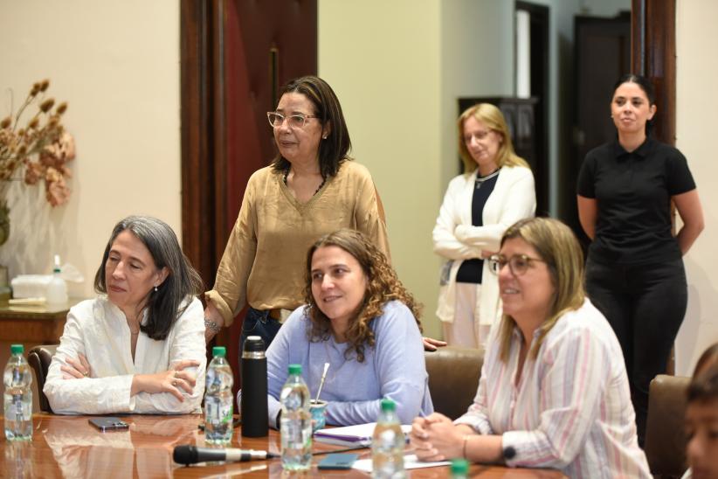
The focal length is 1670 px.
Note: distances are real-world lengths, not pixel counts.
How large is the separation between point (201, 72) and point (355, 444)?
4182 mm

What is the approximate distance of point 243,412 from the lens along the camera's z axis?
418cm

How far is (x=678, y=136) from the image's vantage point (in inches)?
271

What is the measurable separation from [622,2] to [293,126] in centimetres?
1006

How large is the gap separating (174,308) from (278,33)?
341cm

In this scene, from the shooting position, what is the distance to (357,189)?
5.63 m

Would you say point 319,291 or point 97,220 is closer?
point 319,291

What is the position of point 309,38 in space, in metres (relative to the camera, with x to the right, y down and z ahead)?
(-0.25, -1.02, 8.41)

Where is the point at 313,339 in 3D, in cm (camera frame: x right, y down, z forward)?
(-13, 28, 465)

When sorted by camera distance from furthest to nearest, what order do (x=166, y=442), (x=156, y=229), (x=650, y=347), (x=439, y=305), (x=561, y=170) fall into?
(x=561, y=170) → (x=439, y=305) → (x=650, y=347) → (x=156, y=229) → (x=166, y=442)

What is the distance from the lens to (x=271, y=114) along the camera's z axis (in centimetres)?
573

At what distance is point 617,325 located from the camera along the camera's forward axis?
6832 mm

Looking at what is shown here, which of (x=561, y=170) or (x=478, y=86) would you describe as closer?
(x=478, y=86)

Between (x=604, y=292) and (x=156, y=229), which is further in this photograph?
(x=604, y=292)

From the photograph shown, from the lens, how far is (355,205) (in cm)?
562

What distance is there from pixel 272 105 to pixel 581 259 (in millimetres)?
4489

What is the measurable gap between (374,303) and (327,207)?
1.01m

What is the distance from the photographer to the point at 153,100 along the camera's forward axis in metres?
8.07

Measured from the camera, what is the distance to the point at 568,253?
384 centimetres

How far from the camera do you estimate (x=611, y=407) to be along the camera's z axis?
3735 millimetres

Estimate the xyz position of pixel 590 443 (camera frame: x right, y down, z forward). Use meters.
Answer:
(0.52, 0.46, 3.74)

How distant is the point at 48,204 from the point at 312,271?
3970 millimetres

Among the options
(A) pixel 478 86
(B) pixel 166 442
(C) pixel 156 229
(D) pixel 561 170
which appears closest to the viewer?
(B) pixel 166 442
